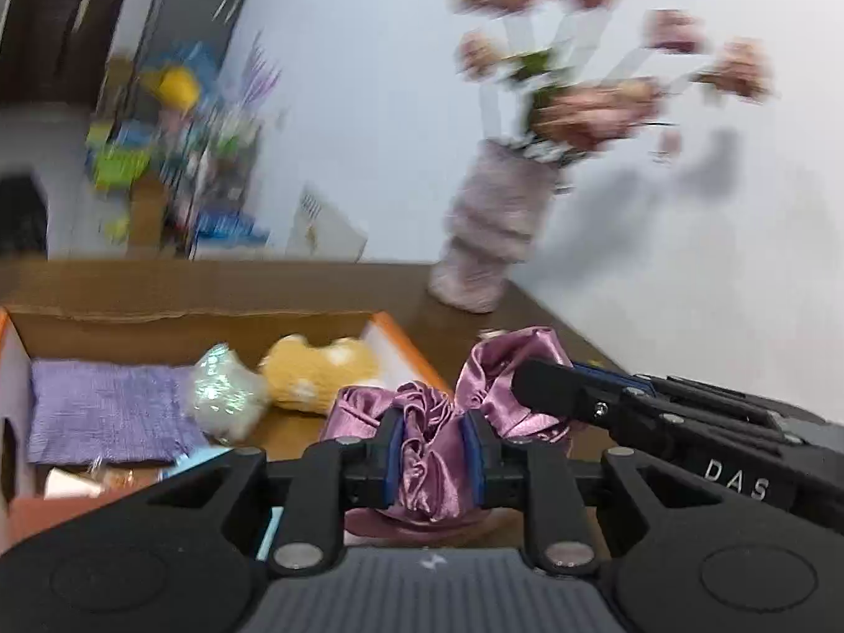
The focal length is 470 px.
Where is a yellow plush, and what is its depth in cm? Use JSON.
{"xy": [305, 375], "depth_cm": 34.5}
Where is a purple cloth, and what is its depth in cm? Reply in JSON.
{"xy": [115, 414], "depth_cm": 24.3}
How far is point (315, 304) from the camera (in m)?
0.524
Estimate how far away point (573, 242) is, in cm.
77.9
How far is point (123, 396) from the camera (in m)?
0.258
